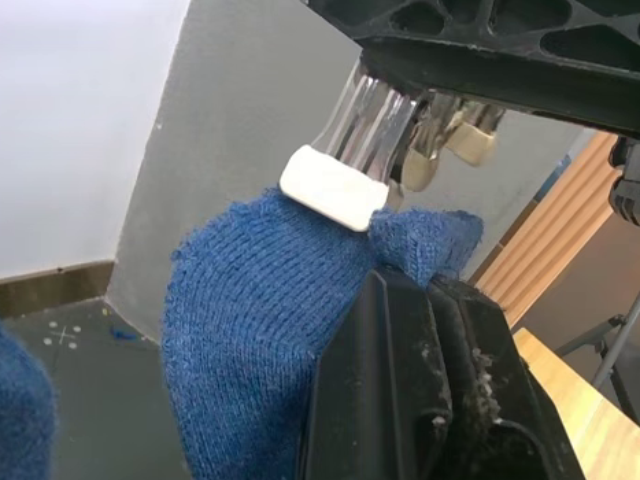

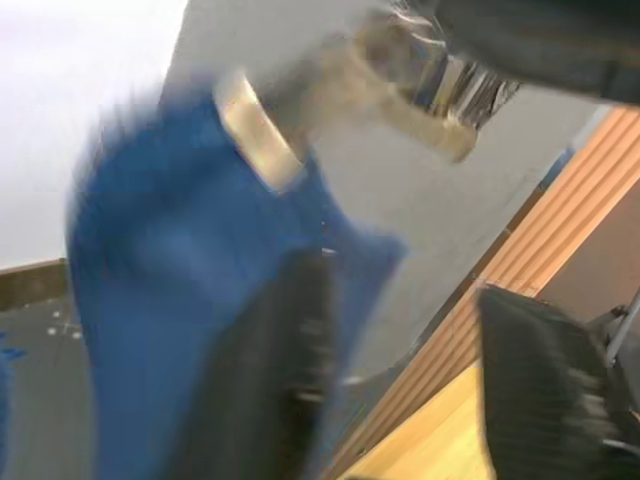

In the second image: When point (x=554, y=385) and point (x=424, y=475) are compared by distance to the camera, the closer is point (x=554, y=385).
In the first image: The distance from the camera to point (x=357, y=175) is 4 in.
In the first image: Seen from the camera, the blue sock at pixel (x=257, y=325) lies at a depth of 4 in.
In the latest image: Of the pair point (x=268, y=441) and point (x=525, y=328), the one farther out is point (x=525, y=328).
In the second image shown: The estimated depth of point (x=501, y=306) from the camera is 4 in.
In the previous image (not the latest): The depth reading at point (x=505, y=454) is 2 in.
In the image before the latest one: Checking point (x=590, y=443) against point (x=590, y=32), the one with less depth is point (x=590, y=32).
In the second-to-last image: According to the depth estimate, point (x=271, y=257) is 4 in from the camera.
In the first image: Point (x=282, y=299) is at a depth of 4 in.
